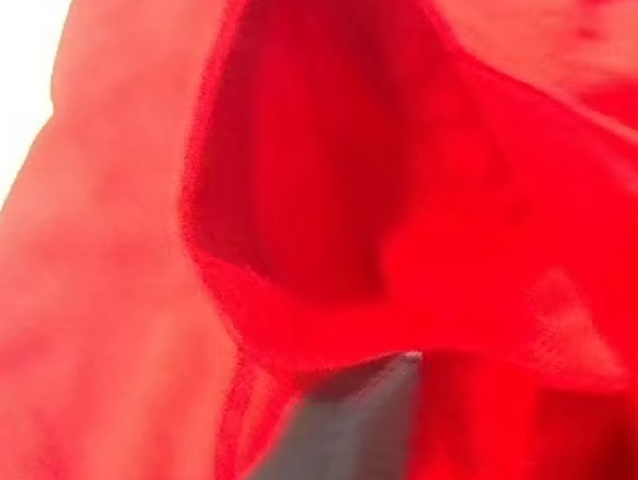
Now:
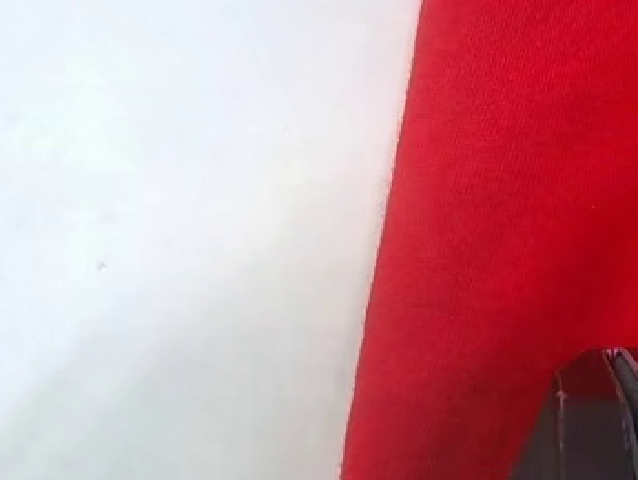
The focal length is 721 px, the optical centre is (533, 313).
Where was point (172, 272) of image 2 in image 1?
out of view
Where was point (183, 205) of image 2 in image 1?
out of view
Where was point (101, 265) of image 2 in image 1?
out of view
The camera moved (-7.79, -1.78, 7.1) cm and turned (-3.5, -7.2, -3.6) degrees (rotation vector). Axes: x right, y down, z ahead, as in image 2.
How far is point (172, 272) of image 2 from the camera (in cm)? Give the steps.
In image 1: out of view, so can't triangulate
Depth by eye: about 11.3 cm
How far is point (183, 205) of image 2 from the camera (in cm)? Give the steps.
In image 1: out of view, so can't triangulate
Depth by eye: about 11.8 cm
